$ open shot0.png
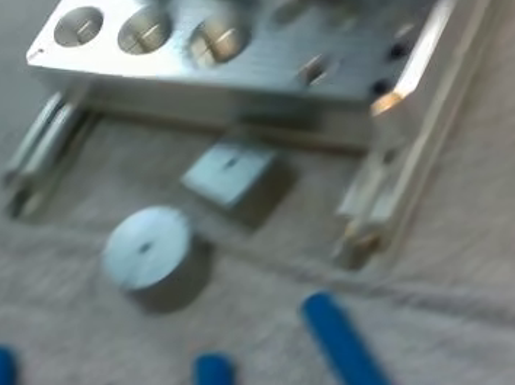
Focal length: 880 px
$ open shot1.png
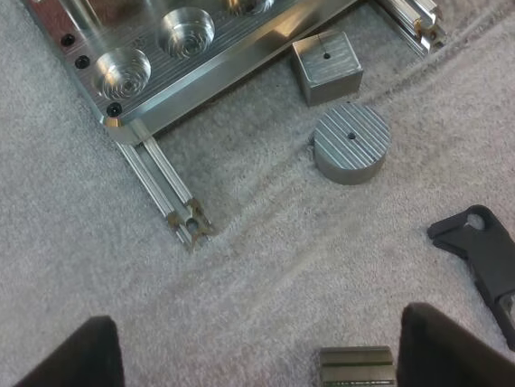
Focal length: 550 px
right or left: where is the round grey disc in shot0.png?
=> Left
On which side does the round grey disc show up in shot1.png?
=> Right
